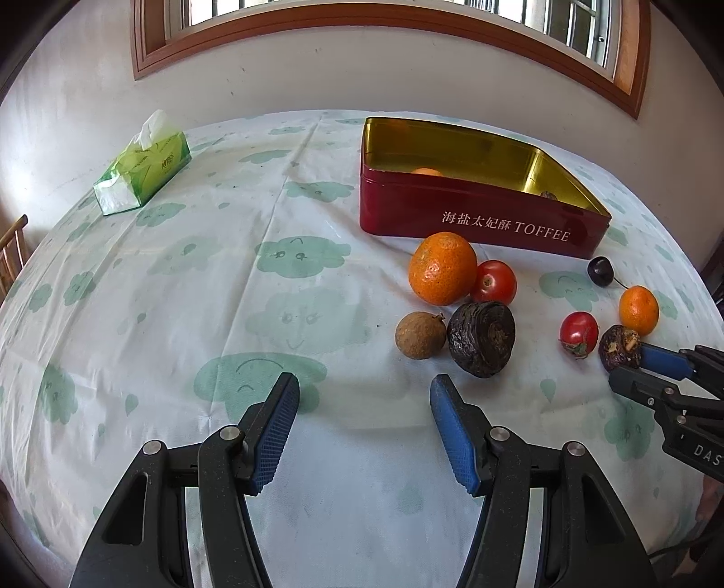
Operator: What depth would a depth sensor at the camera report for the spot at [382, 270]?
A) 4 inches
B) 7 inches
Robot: B
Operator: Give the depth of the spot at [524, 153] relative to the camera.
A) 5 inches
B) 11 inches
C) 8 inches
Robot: B
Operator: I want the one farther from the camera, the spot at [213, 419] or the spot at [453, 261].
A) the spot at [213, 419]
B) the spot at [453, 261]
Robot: B
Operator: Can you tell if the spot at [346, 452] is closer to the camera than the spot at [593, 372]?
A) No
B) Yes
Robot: B
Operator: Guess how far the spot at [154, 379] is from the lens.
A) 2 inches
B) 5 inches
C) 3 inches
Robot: B
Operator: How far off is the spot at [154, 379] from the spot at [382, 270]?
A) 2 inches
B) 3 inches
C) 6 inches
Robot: C
